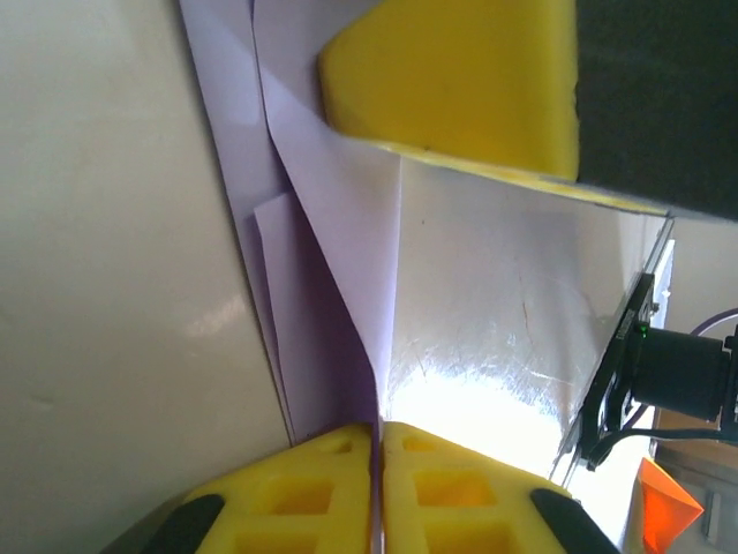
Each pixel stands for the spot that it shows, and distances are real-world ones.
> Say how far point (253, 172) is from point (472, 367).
around 104 mm
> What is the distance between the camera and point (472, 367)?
around 149 mm
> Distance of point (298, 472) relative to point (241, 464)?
around 14 mm
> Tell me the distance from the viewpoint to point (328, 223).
around 82 mm
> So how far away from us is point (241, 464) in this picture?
around 79 mm
